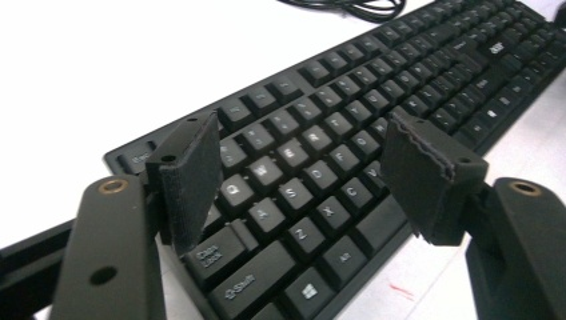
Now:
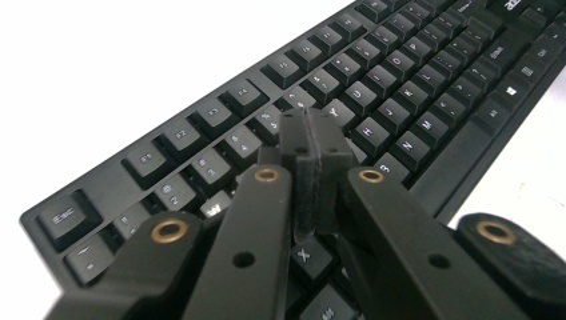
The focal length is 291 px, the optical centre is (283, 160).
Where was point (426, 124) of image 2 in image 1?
hidden
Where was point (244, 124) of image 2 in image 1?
[285, 109]
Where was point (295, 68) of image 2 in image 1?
[326, 73]
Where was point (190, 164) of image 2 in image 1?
[241, 133]
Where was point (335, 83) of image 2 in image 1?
[356, 88]
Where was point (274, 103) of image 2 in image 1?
[308, 96]
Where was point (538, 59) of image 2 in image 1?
[513, 93]
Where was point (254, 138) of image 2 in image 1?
[292, 120]
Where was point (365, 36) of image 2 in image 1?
[380, 56]
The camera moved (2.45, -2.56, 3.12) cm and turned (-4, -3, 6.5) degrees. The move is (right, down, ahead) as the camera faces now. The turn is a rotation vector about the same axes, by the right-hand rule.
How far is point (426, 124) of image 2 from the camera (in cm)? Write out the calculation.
Same point in image 1: hidden, so can't triangulate
Depth by eye ≈ 15.1 cm
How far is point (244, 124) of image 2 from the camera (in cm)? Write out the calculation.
Same point in image 1: (285, 109)
Lens distortion: small
Without the rotation = (285, 109) rotated by (4, 3, -6.5) degrees = (293, 87)
Disparity in x = 293 - 244 = 49 px
Pixels from centre = 293 - 283 = 10 px
Depth = (focal length · move right - pixels from centre · move ahead) / disparity = (291 · 2.45 - 10 · 3.12) / 49 = (712.95 - 31.2) / 49 = 681.75 / 49 = 13.9 cm
